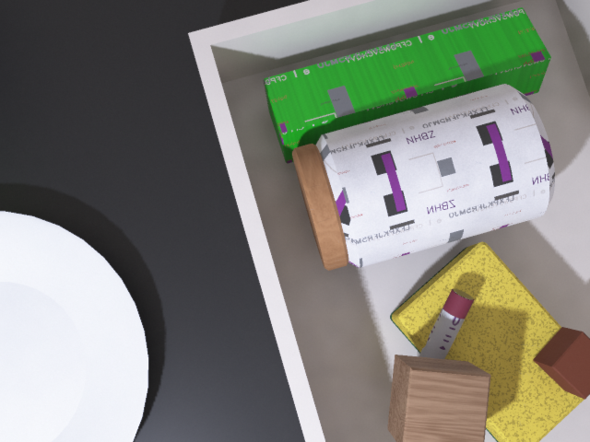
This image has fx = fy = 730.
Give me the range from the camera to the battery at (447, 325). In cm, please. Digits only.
43
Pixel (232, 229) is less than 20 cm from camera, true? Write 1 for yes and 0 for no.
0
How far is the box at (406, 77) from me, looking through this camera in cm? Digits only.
45
